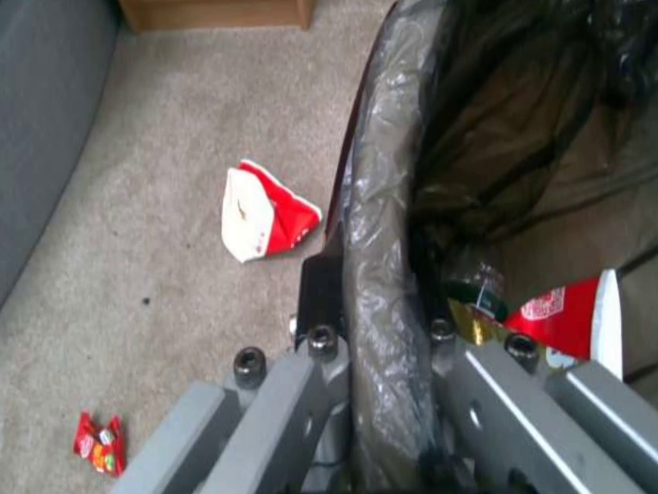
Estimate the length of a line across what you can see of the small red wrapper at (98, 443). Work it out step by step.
Real size ~ 6.4 cm
Endpoints: (74, 439), (126, 448)
Apparent size = sqrt((126 - 74)**2 + (448 - 439)**2) = 53 px
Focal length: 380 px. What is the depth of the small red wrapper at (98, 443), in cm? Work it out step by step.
Distance = focal length * real size / apparent size = 380 * 6.4 / 53 = 45.9 cm
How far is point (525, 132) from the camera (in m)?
0.20
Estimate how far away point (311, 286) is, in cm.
12.0
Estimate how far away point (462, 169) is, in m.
0.21
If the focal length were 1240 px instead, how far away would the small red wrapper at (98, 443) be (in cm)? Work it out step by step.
Distance = focal length * real size / apparent size = 1240 * 6.4 / 53 = 149.7 cm
